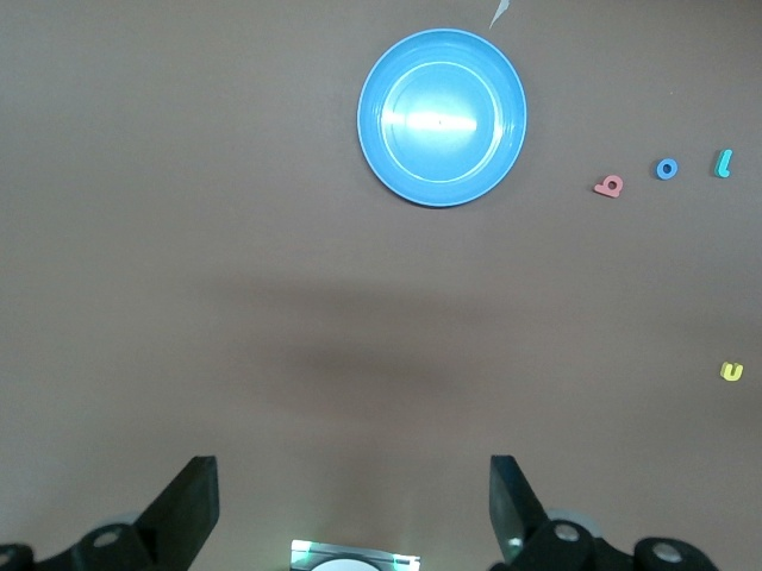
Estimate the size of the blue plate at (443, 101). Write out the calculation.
True size ~ 19.5 cm
Edge pixels: (380, 179), (503, 56)
Apparent size = sqrt((503 - 380)**2 + (179 - 56)**2) = 174 px
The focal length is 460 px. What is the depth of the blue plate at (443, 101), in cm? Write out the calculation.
Depth = focal length * true size / apparent size = 460 * 19.5 / 174 = 51.6 cm
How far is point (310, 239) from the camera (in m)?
0.59
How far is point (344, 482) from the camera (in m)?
0.66
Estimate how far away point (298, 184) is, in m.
0.57
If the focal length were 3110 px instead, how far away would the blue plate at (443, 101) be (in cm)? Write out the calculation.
Depth = focal length * true size / apparent size = 3110 * 19.5 / 174 = 348.5 cm
